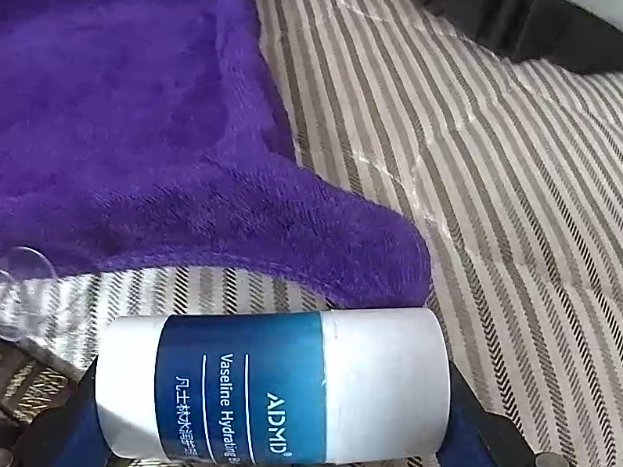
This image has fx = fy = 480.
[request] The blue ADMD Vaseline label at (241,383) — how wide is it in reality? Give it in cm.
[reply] 3.5 centimetres.
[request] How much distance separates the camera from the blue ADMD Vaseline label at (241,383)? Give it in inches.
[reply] 3.7 inches.
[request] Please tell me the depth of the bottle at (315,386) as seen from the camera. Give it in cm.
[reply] 9.3 centimetres.
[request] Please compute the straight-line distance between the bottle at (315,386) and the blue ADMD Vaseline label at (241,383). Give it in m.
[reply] 0.015 metres.
